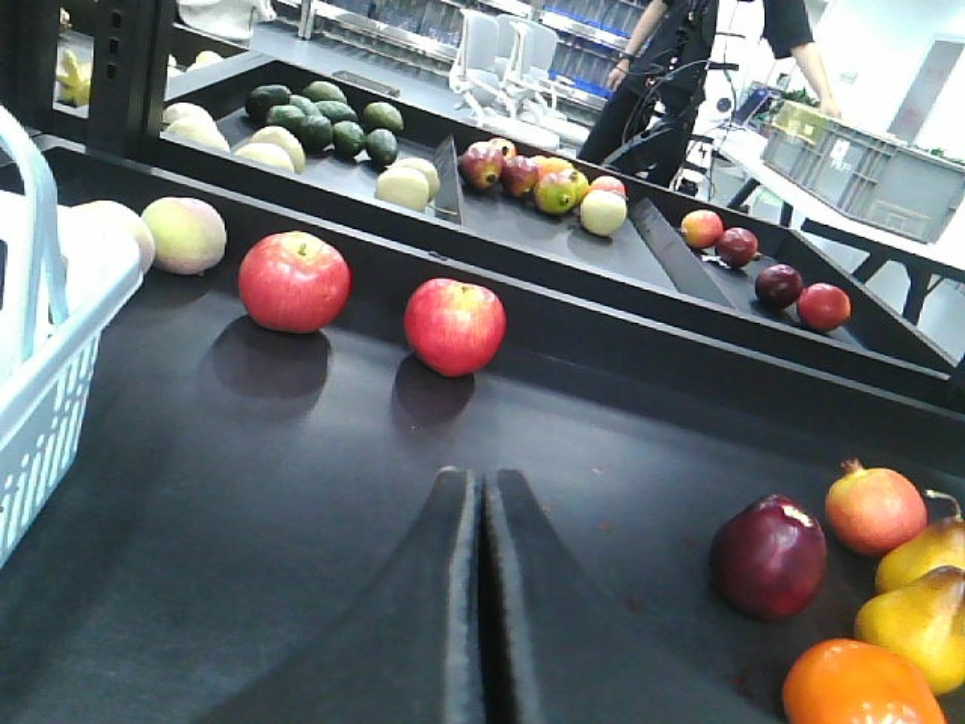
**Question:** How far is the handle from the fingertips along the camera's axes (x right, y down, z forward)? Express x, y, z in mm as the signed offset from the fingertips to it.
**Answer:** [-170, -63, 168]

